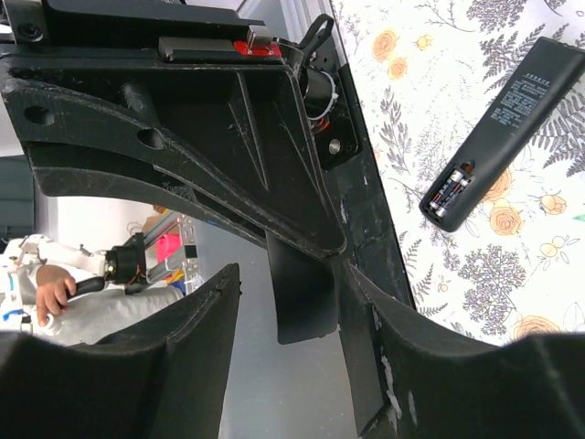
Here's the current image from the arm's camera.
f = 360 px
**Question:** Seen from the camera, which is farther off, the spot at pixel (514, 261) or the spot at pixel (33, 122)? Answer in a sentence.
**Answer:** That would be the spot at pixel (514, 261).

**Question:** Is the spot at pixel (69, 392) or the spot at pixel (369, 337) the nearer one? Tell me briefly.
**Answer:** The spot at pixel (69, 392), by the look of it.

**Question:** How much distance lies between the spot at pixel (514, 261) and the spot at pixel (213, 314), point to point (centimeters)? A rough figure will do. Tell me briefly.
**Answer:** About 32 cm apart.

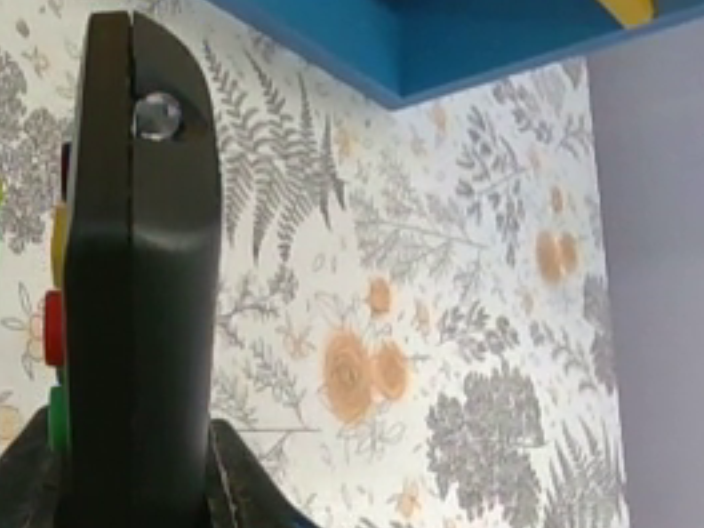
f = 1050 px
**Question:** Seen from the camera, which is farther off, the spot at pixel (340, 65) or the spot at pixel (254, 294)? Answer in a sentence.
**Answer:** That would be the spot at pixel (340, 65).

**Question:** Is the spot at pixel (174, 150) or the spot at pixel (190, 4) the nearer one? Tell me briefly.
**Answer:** The spot at pixel (174, 150), by the look of it.

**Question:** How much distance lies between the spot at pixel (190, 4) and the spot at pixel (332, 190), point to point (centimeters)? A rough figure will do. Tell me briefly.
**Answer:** About 12 cm apart.

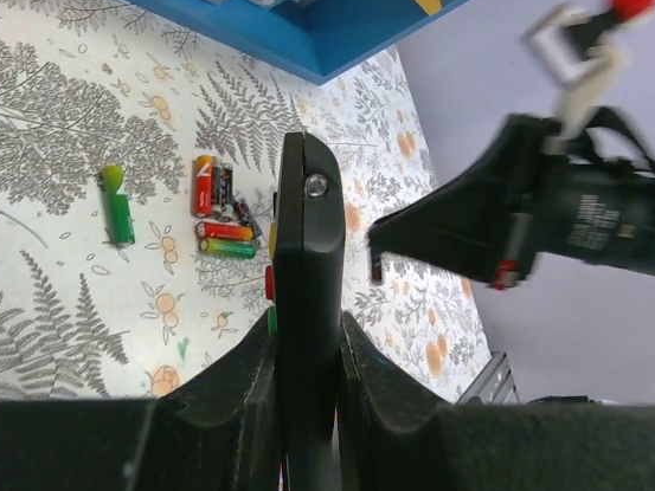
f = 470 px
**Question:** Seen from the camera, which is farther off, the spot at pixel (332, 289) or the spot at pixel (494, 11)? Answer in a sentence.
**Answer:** That would be the spot at pixel (494, 11).

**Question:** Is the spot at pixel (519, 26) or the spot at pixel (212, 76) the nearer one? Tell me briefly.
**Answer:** The spot at pixel (212, 76), by the look of it.

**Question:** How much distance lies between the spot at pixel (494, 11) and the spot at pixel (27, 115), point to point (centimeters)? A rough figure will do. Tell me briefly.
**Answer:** About 74 cm apart.

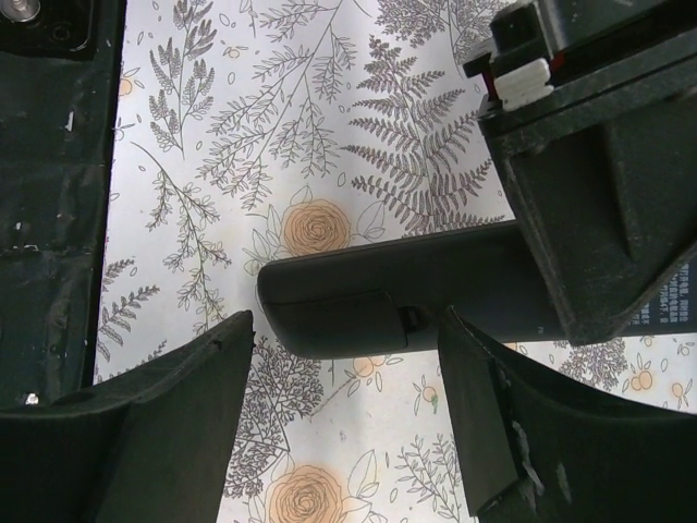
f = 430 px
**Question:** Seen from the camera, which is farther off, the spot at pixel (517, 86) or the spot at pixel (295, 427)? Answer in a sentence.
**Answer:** That would be the spot at pixel (295, 427).

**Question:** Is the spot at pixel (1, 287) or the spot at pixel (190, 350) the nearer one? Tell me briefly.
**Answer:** The spot at pixel (190, 350), by the look of it.

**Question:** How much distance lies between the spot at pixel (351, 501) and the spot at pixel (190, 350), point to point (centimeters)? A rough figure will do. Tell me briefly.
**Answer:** About 16 cm apart.

